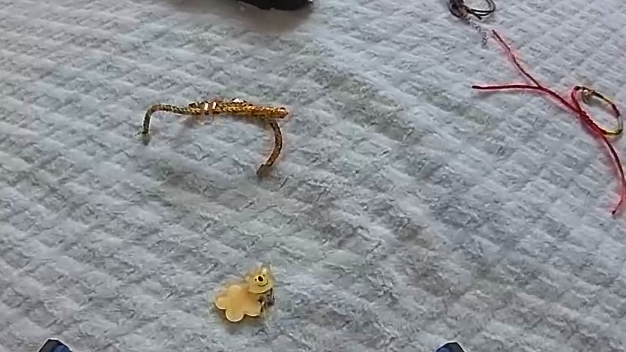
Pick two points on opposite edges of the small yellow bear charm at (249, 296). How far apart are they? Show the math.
Physical size ≈ 2.5 cm
Edge pixels: (224, 312), (274, 282)
Apparent size = √((274 − 224)² + (312 − 282)²) = 58 px
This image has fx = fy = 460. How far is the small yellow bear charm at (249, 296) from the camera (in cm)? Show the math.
Depth = focal length × physical size / apparent size = 460 × 2.5 / 58 = 19.8 cm
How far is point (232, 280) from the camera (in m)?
0.20
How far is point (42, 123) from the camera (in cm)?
25.3
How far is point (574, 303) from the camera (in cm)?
19.0
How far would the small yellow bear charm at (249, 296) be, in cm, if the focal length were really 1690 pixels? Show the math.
Depth = focal length × physical size / apparent size = 1690 × 2.5 / 58 = 72.8 cm
